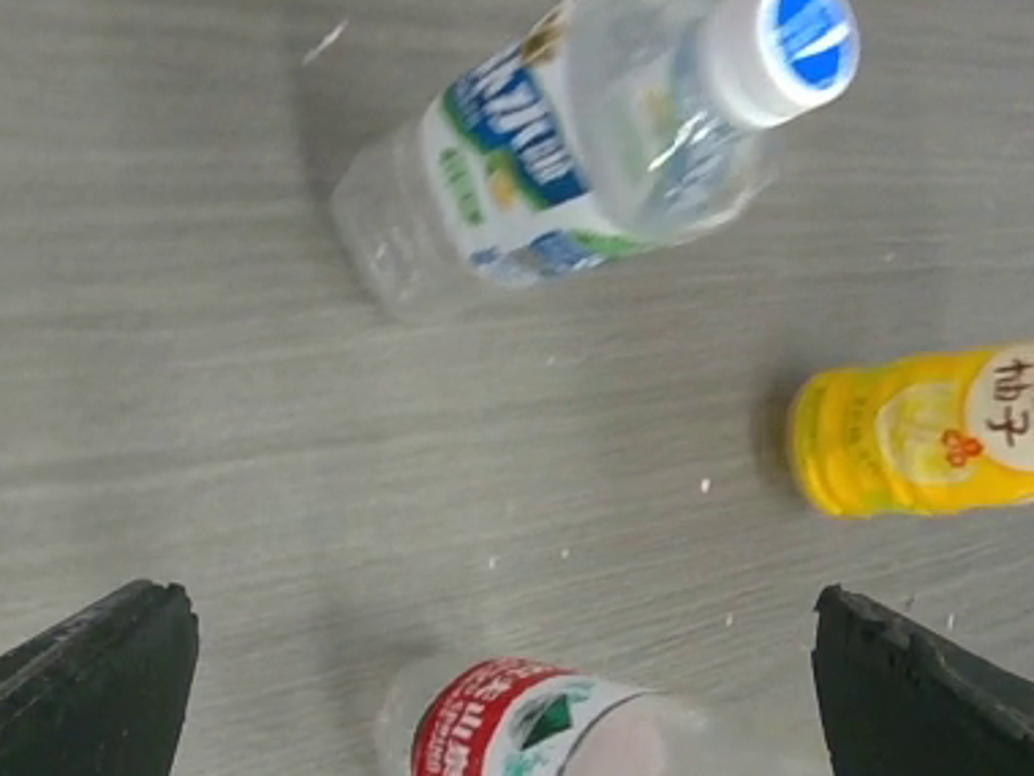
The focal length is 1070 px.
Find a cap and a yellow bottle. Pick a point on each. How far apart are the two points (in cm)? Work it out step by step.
Cap: at (779, 44), depth ≈ 23.1 cm
Yellow bottle: at (1032, 420), depth ≈ 40.0 cm
Difference across the image ≈ 15.4 cm
Depth difference = 40.0 − 23.1 = 16.9 cm
Distance = √(difference across the image² + depth difference²) = √(15.4² + 16.9²) = 22.9 cm
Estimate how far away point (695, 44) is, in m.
0.242
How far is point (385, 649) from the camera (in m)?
0.393
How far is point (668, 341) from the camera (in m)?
0.469
